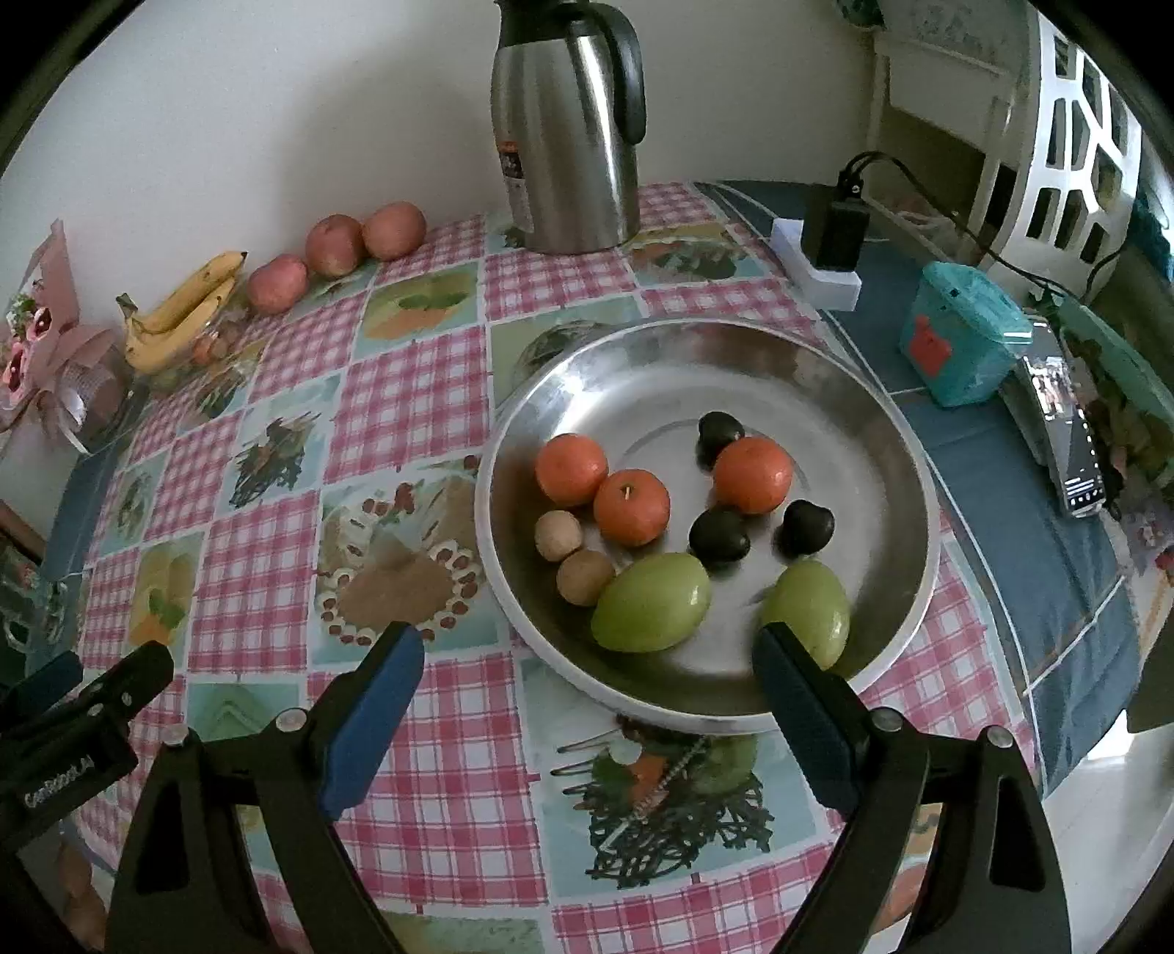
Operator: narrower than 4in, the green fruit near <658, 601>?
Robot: yes
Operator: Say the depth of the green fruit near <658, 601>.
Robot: Estimated at 173mm.
